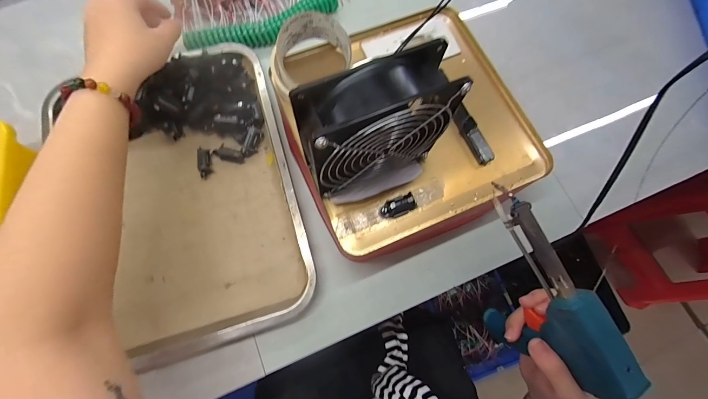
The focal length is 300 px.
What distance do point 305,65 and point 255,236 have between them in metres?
0.206

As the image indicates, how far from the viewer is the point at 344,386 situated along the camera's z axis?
434 mm

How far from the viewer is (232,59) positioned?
0.388 metres

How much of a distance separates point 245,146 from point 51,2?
0.375m

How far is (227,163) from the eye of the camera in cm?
36.9

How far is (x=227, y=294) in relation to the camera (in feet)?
1.074

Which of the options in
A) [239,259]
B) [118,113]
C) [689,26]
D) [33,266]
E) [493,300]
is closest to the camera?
[33,266]

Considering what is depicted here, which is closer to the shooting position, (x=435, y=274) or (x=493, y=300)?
(x=435, y=274)

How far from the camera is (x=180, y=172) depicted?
1.195 feet

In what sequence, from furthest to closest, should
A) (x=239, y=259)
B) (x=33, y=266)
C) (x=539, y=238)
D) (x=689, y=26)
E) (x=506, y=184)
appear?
(x=689, y=26) → (x=239, y=259) → (x=506, y=184) → (x=539, y=238) → (x=33, y=266)

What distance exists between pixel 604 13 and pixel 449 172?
2.071ft

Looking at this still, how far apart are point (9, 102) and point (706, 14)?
93.8 cm

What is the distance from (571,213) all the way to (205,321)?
44.7 centimetres

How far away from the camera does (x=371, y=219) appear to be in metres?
0.293

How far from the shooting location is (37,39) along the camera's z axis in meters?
0.412

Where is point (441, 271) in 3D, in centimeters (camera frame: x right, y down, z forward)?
(9.8, 8.1, 34.0)

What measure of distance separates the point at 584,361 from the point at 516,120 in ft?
0.756

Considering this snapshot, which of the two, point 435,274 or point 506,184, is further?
point 435,274

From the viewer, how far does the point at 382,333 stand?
47.3cm

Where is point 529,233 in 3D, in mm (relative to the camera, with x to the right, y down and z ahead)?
(138, 27, 237)

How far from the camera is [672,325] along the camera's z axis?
1.129 meters

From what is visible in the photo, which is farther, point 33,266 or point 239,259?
point 239,259

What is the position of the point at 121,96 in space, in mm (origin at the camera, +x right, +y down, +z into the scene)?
(-200, -89, 260)
